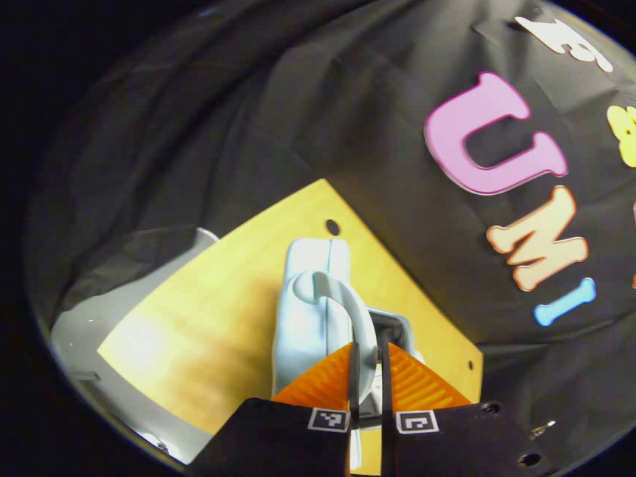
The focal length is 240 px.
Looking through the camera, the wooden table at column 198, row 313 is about 32.5 centimeters away.
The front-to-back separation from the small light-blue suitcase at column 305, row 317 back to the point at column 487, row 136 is 16.3 centimeters.
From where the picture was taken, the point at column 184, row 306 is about 31.7 centimeters away.
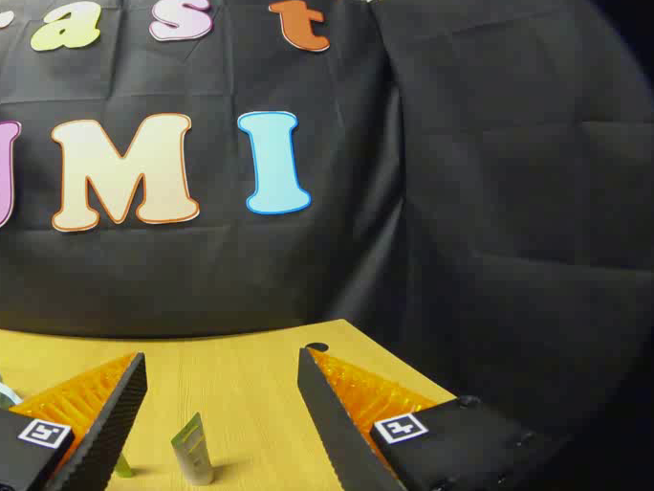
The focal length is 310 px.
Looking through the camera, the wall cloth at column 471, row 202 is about 82.9 centimeters away.
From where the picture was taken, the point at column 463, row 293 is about 86.7 centimeters away.
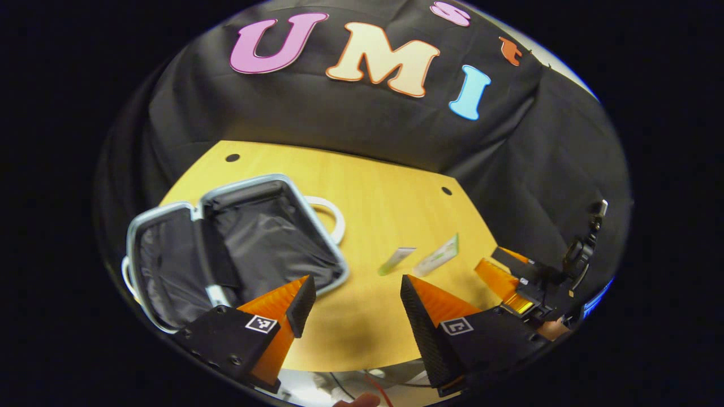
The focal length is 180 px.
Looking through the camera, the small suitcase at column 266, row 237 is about 32.2 centimeters away.
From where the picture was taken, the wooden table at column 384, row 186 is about 60.0 centimeters away.
